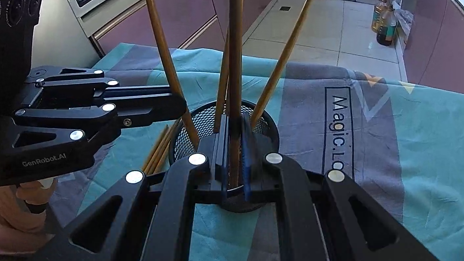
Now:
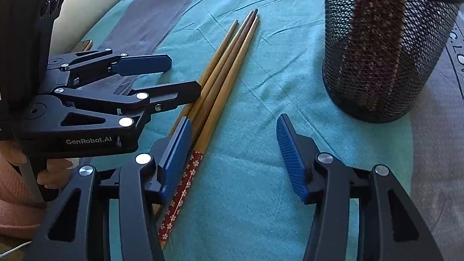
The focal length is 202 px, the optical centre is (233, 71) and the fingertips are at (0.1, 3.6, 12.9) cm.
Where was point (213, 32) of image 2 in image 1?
[152, 131]
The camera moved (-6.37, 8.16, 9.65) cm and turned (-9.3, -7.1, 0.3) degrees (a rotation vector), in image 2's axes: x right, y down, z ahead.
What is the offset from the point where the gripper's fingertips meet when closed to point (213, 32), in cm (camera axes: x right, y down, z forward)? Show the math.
Same point in image 1: (152, 131)
Lens distortion: too large to triangulate
Estimated depth: about 19.7 cm
Right of the camera = (x - centre x) * depth / focal length = (213 - 233) * 19.7 / 202 = -2.0 cm
Down from the camera = (y - centre y) * depth / focal length = (32 - 71) * 19.7 / 202 = -3.8 cm
Offset = (right, down, depth) - fingertips = (-2.0, -3.8, 19.7) - (0.1, 3.6, 12.9) = (-2.1, -7.4, 6.8) cm
Between the fingers? no
